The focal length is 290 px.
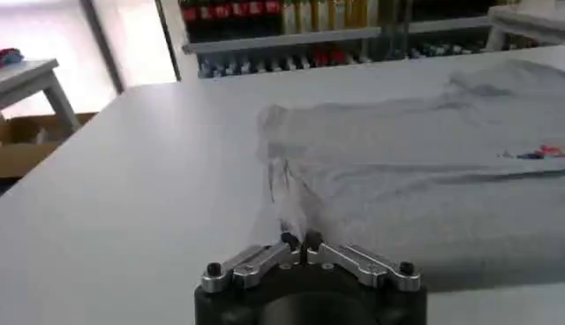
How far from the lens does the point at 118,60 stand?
1.933 m

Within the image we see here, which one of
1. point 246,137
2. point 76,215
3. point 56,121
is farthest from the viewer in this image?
point 56,121

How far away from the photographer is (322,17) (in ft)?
4.180

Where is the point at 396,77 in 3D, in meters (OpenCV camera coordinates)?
(0.218, -0.171, 0.557)

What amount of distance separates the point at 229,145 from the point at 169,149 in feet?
0.271

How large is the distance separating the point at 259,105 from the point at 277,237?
11.68 inches

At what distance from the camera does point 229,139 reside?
40.5 centimetres

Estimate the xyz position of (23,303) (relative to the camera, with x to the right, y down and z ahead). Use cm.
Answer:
(-19.5, 10.3, 21.8)

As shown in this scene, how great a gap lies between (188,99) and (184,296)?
0.407 metres

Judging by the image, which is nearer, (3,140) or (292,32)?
(292,32)

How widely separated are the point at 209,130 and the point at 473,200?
0.339 meters

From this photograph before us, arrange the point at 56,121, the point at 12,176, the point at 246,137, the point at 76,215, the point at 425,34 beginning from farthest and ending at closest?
the point at 56,121, the point at 12,176, the point at 425,34, the point at 246,137, the point at 76,215

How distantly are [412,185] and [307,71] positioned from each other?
43.4 cm

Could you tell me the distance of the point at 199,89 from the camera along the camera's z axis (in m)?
0.580

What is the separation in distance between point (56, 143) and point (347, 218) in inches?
80.83

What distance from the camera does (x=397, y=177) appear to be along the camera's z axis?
0.888 ft

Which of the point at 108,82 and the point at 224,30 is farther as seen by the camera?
the point at 108,82

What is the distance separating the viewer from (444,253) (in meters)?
0.201

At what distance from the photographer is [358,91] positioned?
0.514 metres

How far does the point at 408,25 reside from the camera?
1.184m

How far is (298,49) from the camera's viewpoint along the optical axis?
5.068ft

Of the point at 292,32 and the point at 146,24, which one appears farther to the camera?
the point at 146,24

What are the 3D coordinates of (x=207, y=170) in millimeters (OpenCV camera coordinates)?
(-90, 5, 347)
